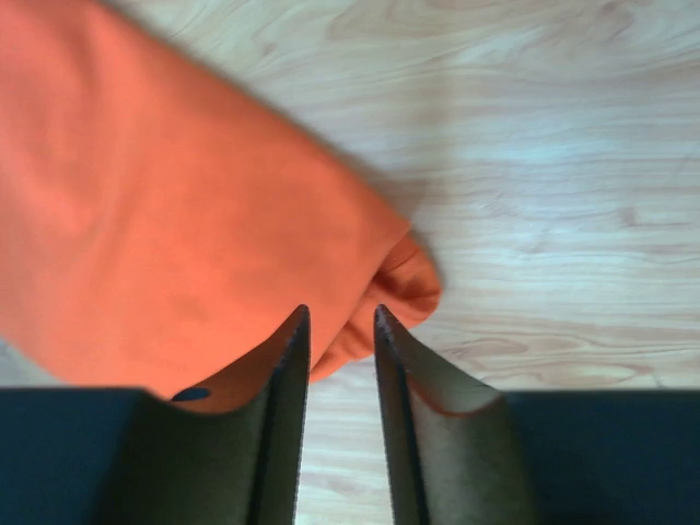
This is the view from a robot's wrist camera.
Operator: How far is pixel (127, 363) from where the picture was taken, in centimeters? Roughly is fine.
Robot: 23
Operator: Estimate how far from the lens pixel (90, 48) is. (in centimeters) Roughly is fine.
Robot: 19
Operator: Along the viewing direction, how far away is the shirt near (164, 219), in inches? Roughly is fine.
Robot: 8
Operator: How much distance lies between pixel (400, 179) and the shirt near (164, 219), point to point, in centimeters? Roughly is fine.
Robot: 11
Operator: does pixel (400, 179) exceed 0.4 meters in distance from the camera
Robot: no
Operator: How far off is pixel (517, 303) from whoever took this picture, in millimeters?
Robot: 204
